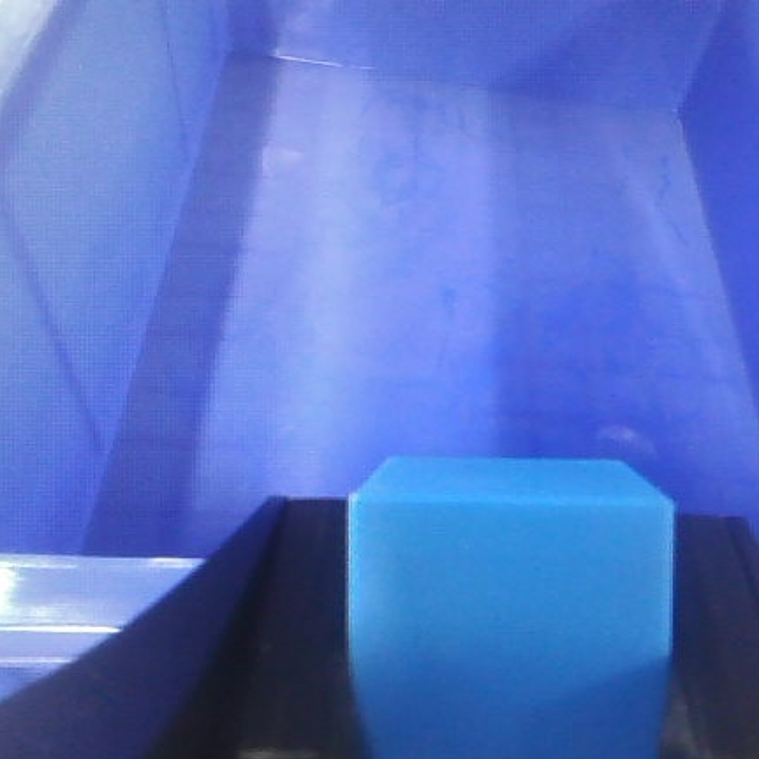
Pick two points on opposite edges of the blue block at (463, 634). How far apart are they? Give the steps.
Physical size ≈ 3.3 cm
Edges: (350, 634), (669, 636)
Size in the image = √((669 − 350)² + (636 − 634)²) = 319 px
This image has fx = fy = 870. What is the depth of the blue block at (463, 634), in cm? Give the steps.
Depth = focal length × physical size ÷ size in the image = 870 × 3.3 ÷ 319 = 9.0 cm
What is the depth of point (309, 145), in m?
0.529
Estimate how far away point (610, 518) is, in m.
0.088
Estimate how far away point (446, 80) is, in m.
0.589
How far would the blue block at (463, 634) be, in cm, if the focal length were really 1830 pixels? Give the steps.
Depth = focal length × physical size ÷ size in the image = 1830 × 3.3 ÷ 319 = 18.9 cm
